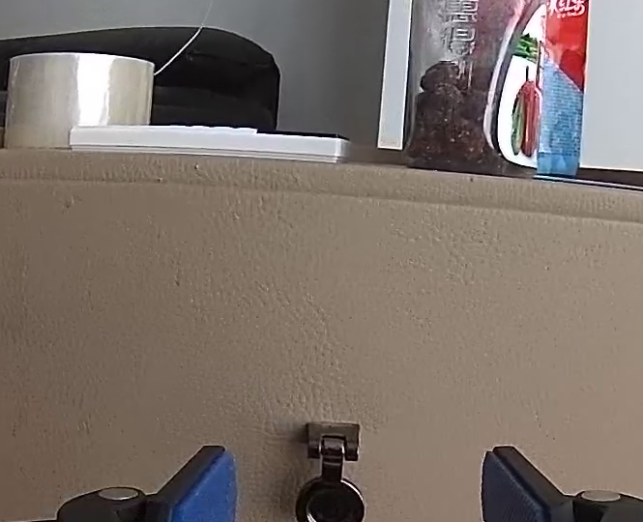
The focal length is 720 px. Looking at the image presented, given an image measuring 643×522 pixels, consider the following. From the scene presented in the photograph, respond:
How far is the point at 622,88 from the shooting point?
0.987 metres

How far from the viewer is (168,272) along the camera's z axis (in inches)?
10.38

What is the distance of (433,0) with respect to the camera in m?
0.335

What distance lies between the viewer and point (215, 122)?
1370 mm

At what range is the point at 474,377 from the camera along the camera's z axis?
26.3 cm

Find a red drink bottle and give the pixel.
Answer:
[555, 37]

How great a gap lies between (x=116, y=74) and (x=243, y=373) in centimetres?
25.4

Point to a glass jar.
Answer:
(473, 66)

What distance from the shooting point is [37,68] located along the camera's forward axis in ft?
1.353

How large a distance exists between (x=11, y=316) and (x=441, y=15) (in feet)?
0.779

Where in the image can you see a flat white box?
(212, 140)

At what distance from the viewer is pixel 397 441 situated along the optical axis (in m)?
0.266

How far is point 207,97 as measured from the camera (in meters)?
1.448

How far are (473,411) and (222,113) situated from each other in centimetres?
124.0

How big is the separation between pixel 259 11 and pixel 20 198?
1740 mm

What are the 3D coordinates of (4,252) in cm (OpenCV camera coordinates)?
(-12.5, -0.4, 26.6)

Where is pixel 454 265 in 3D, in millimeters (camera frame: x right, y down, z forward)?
(48, 1, 258)
